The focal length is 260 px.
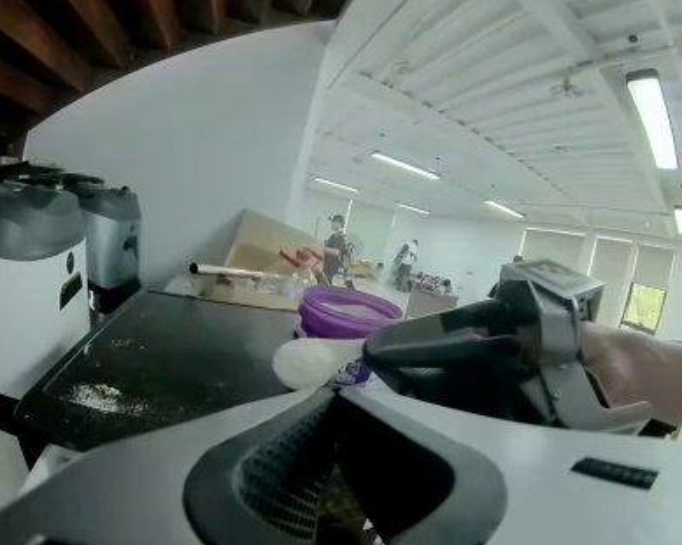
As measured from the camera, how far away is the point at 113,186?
1.169 meters

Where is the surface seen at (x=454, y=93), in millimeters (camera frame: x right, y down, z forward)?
(1076, -1654, 2079)

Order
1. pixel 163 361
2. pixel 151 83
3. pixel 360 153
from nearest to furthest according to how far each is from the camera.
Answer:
pixel 163 361
pixel 151 83
pixel 360 153

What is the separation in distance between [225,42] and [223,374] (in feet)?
5.771

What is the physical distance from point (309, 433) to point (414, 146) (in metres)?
4.039

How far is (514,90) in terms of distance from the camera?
1734 mm

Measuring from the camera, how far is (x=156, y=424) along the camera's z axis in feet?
0.836

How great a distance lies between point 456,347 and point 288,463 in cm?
13.2

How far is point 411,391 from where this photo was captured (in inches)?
7.40

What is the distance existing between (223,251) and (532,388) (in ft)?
5.404

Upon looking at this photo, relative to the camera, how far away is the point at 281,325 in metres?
0.668

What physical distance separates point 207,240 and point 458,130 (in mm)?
2840

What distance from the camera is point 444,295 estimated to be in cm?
412.5

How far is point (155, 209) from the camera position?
130.8cm

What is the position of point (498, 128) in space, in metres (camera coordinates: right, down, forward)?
(1.748, -1.562, 2.460)

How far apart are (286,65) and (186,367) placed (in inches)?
69.15

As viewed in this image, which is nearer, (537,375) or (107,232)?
(537,375)

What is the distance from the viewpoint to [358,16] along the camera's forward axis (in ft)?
3.773

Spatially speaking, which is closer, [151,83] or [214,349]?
[214,349]

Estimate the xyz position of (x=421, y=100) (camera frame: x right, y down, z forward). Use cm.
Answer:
(84.4, -176.1, 238.0)

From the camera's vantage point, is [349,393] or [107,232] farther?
[107,232]

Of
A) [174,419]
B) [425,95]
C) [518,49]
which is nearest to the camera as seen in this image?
[174,419]

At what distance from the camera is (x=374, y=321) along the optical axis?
0.366 metres
